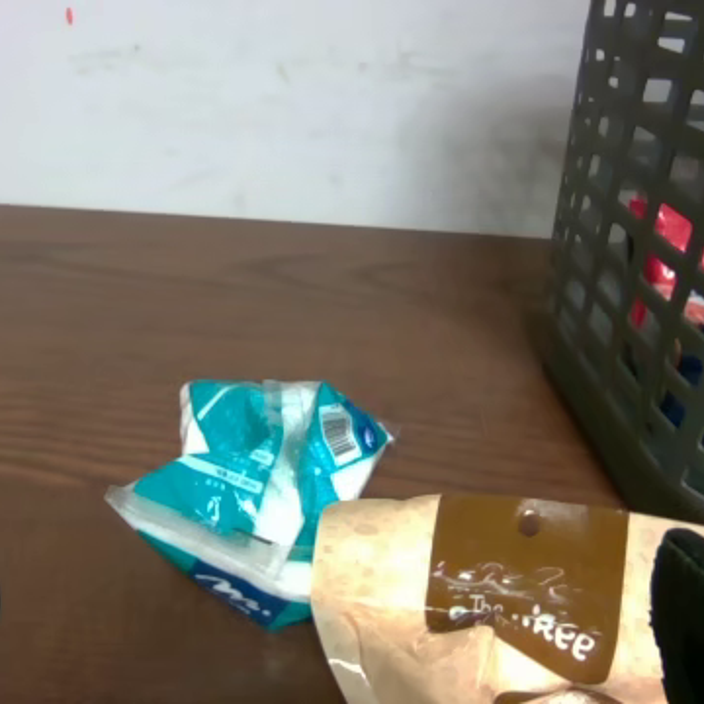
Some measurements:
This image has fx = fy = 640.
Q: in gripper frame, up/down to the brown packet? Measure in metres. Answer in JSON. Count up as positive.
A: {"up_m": -0.106}
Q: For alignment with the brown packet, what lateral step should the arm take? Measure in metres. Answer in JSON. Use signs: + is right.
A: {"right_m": 0.067}
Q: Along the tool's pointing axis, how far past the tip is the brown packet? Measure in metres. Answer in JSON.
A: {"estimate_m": 0.095}
